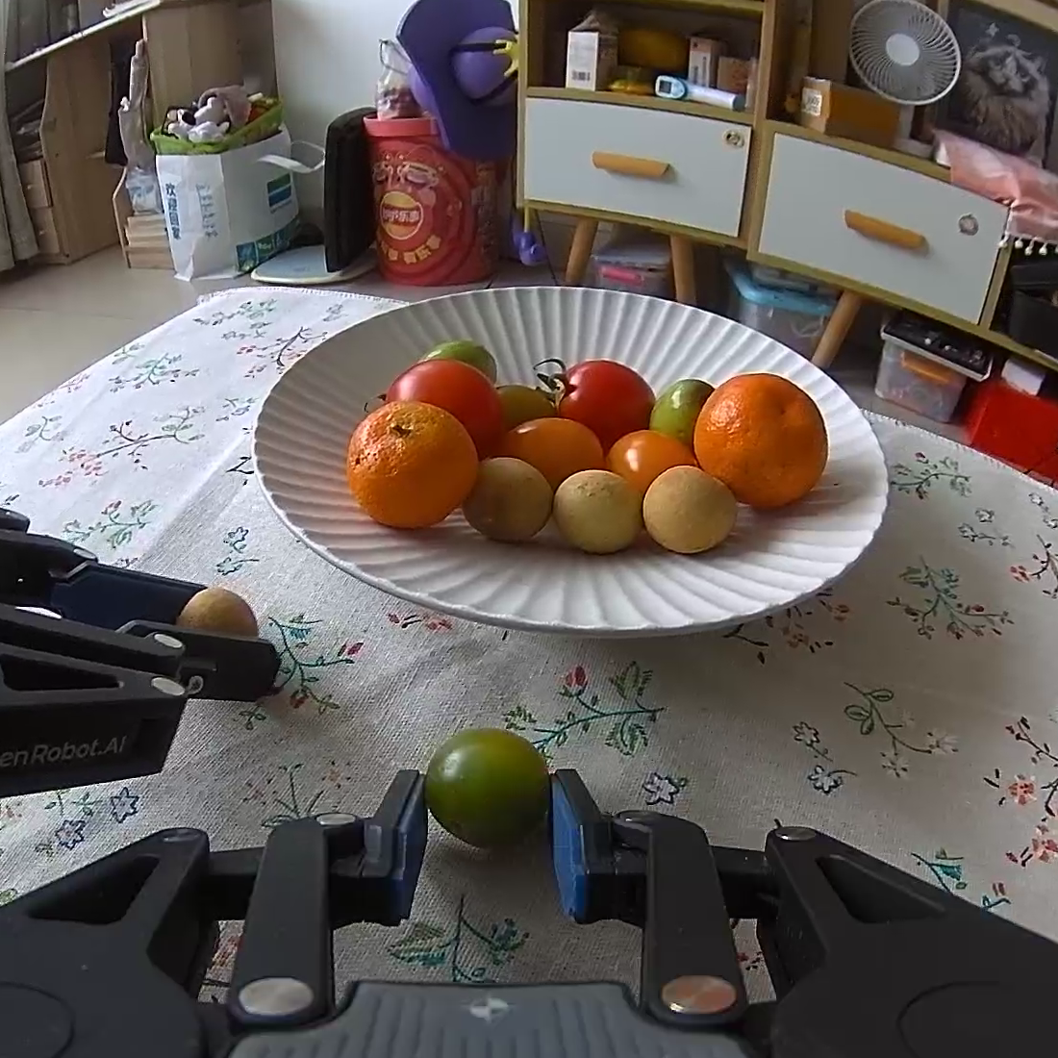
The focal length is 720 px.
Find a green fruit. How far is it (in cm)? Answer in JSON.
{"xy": [489, 781], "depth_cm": 13.1}
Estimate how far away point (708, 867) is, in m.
0.081
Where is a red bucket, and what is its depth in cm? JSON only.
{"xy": [435, 199], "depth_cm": 113.0}
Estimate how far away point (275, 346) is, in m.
0.354
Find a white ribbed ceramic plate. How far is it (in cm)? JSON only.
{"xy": [777, 560], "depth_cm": 18.3}
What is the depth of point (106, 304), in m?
1.346
